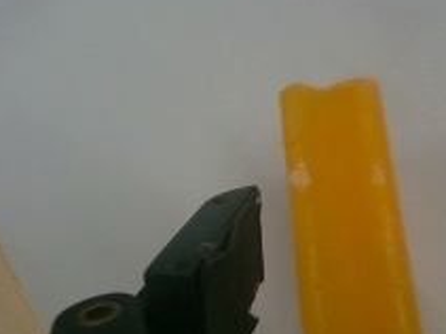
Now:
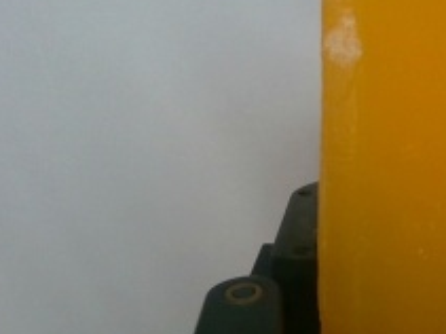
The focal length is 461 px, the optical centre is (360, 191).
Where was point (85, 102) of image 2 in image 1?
[142, 105]
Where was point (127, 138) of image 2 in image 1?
[186, 134]
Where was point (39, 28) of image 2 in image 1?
[92, 44]
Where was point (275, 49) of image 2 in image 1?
[320, 39]
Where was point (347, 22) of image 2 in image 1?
moved
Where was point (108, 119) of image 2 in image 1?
[166, 118]
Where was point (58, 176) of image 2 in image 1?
[120, 177]
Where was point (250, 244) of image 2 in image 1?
hidden
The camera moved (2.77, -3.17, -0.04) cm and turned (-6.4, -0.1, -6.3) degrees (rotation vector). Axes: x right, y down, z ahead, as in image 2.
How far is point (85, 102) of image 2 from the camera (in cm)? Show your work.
In image 1: (142, 105)
Lens distortion: small
Without the rotation = (142, 105) rotated by (6.4, 0.1, 6.3) degrees = (150, 26)
Disparity in y = 26 - 102 = -76 px
Pixels from centre = 26 - 191 = -165 px
Depth = (focal length * move down - pixels from centre * move ahead) / disparity = (461 * (-3.17) - (-165) * (-0.04)) / (-76) = (-1461.37 - 6.6) / (-76) = -1467.97 / (-76) = 19.3 cm
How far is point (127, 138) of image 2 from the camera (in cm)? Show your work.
In image 1: (186, 134)
Lens distortion: small
Without the rotation = (186, 134) rotated by (6.4, 0.1, 6.3) degrees = (193, 62)
Disparity in y = 62 - 138 = -76 px
Pixels from centre = 62 - 191 = -129 px
Depth = (focal length * move down - pixels from centre * move ahead) / disparity = (461 * (-3.17) - (-129) * (-0.04)) / (-76) = (-1461.37 - 5.16) / (-76) = -1466.53 / (-76) = 19.3 cm
